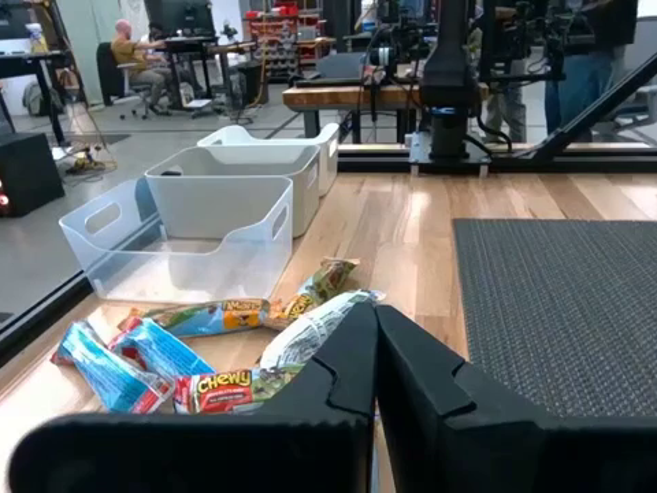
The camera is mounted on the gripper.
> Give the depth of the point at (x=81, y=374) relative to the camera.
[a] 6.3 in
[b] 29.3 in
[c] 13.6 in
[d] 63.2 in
[c]
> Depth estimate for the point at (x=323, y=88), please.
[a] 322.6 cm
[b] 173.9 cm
[b]
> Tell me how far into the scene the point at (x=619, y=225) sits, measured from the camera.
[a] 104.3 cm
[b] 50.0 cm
[b]
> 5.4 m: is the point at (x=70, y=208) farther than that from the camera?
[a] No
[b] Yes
[a]
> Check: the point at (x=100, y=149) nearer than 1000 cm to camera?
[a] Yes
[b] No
[a]
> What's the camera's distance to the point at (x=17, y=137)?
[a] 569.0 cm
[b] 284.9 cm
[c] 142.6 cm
[b]
